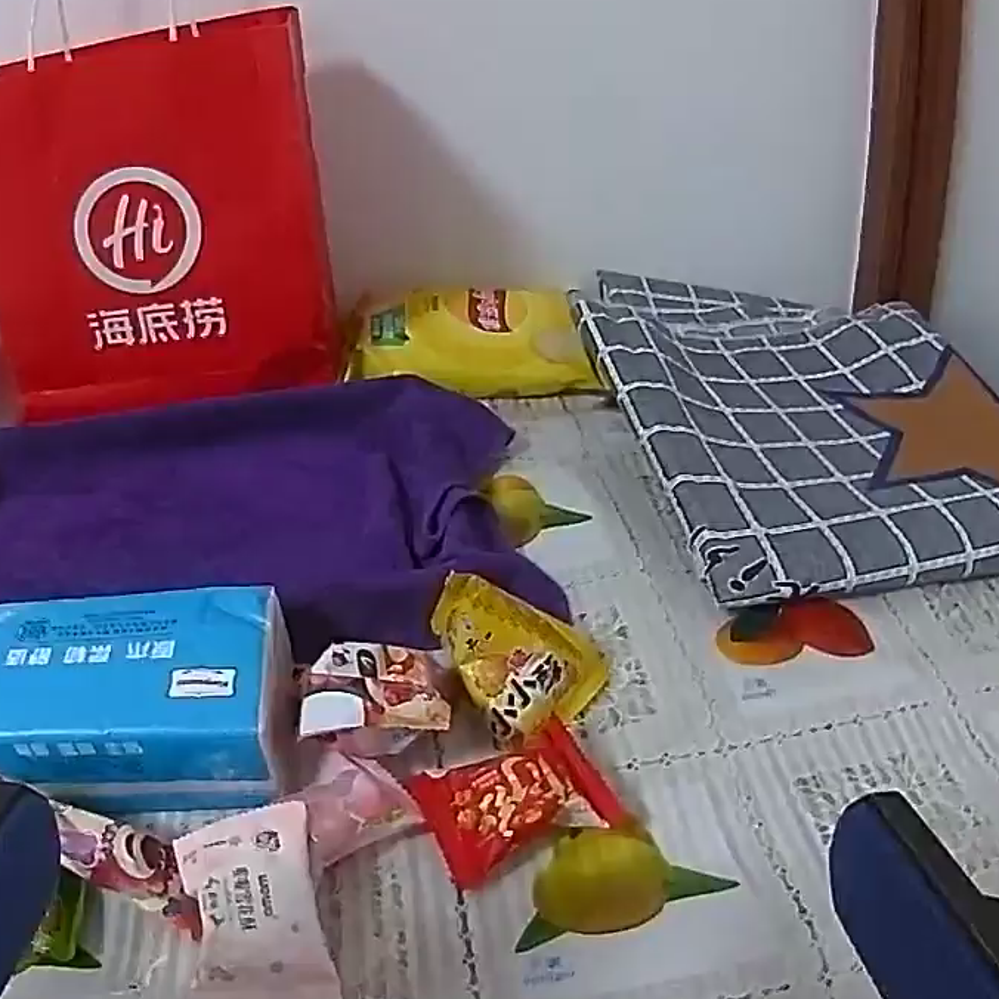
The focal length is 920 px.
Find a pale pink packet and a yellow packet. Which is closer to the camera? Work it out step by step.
Pale pink packet: at (259, 905), depth ≈ 29.7 cm
Yellow packet: at (513, 664), depth ≈ 38.3 cm
Depths: 29.7 < 38.3
Answer: pale pink packet
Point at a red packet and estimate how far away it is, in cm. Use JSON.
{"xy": [510, 812], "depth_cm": 33.5}
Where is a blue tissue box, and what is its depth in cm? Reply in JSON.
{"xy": [111, 701], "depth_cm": 34.1}
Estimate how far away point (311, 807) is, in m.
0.34
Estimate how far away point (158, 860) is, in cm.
32.4
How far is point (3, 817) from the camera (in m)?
0.09
